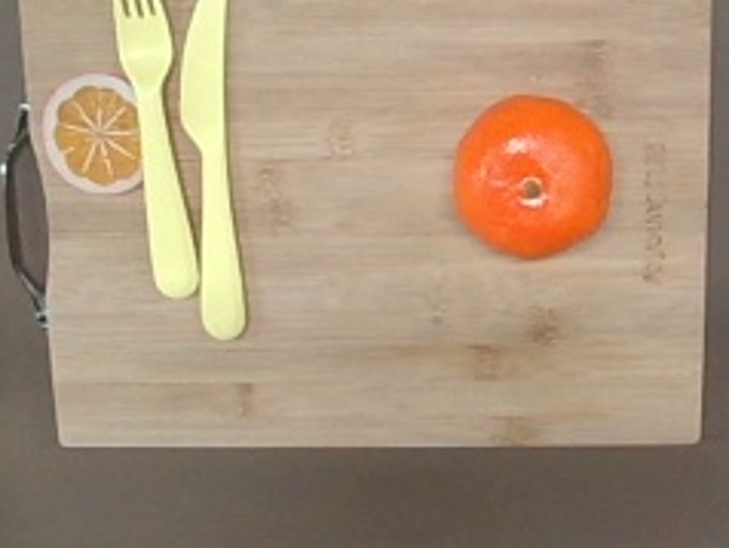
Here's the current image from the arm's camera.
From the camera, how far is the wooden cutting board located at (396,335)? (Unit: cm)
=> around 59.7 cm
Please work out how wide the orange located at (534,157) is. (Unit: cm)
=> around 7.0 cm
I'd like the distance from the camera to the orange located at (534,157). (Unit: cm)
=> around 52.3 cm
